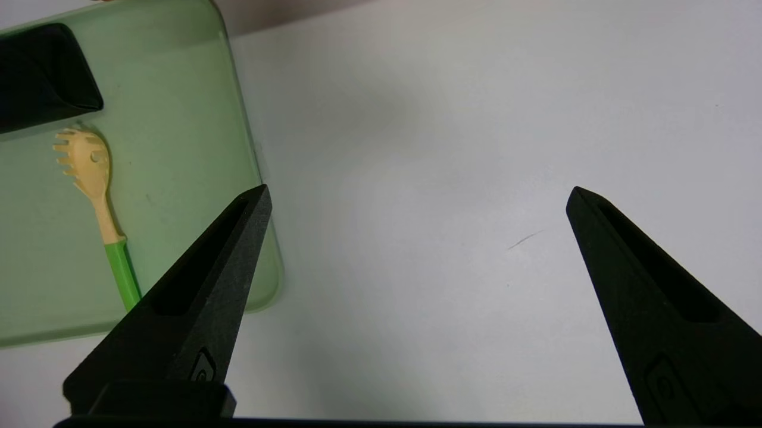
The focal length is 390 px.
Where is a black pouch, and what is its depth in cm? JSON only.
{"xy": [49, 88], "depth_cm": 28.5}
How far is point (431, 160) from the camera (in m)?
0.306
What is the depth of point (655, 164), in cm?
29.0
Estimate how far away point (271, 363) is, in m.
0.354
